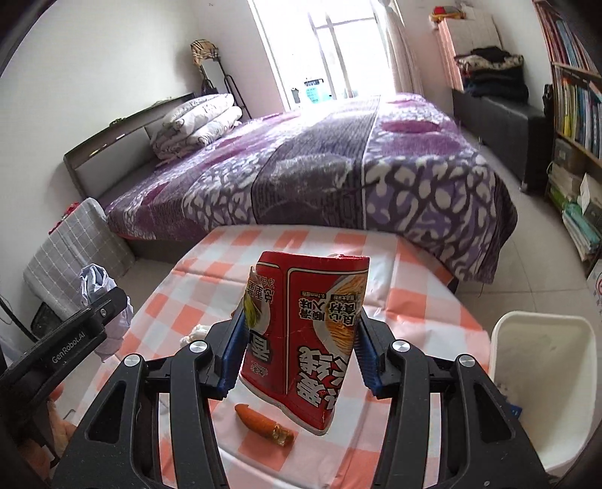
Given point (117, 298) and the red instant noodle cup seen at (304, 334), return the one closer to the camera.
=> the red instant noodle cup seen at (304, 334)
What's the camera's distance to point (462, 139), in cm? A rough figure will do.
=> 45 centimeters
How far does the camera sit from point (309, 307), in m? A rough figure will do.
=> 0.09 meters
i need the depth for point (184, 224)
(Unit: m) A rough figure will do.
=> 0.69 meters
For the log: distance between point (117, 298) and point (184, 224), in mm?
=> 623 millimeters
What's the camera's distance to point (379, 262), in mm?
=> 351 millimeters
